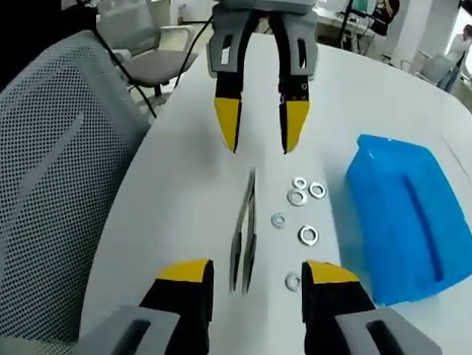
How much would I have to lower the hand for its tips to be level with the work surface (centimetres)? 3.6
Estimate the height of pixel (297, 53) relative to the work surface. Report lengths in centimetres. 11.8
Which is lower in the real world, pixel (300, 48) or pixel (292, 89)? pixel (292, 89)
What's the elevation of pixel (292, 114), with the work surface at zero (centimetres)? 7.2
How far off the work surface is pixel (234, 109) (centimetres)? 7.2
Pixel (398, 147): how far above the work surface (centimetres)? 4.8
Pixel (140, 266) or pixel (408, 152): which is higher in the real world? pixel (408, 152)
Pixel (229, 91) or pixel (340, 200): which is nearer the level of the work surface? pixel (340, 200)
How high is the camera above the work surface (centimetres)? 16.8
